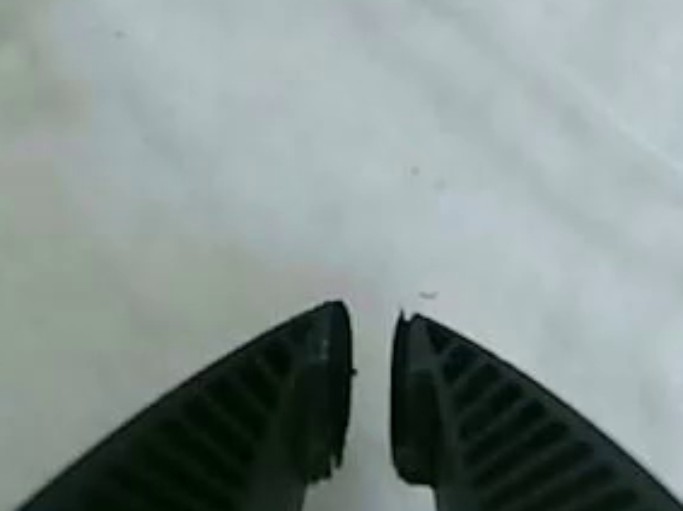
measured distance the surface at (208,85) to the surface at (174,107) - 0.2 in
the surface at (208,85) distance from viewpoint - 5.8 in
Distance (the surface at (42,312), the surface at (302,112)) - 1.7 in
the surface at (51,80) depth from viewpoint - 5.9 in
